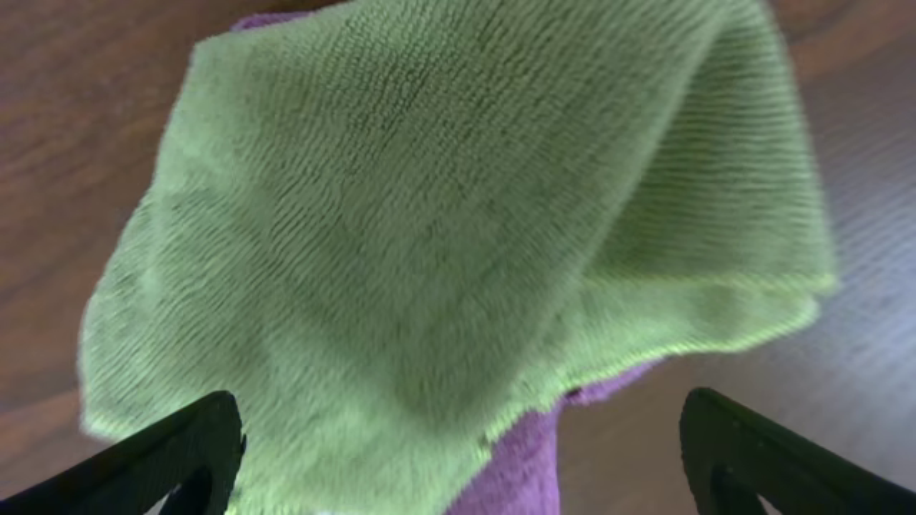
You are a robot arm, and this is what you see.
Reaching the green cloth seen at <481, 208> means the fingers travel 1 centimetre right, 4 centimetres up and 2 centimetres forward.
Reaching the purple cloth seen at <513, 488> means the fingers travel 2 centimetres right, 6 centimetres down and 4 centimetres forward.
